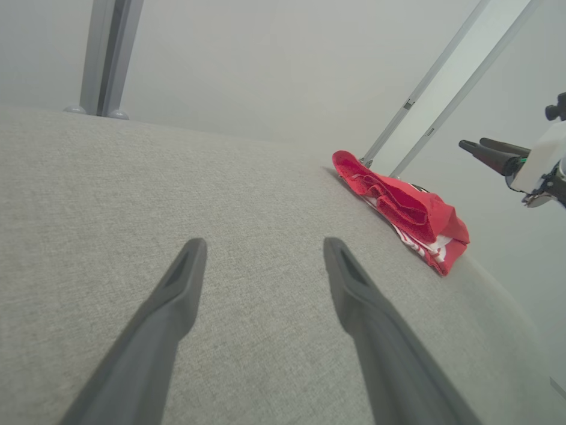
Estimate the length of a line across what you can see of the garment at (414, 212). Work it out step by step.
True size: about 21.6 cm
Endpoints: (344, 151), (461, 253)
Size in the image = sqrt((461 - 344)^2 + (253 - 151)^2) = 155 px
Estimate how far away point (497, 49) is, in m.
0.899
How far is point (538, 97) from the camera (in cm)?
83.1
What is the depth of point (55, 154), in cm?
20.2
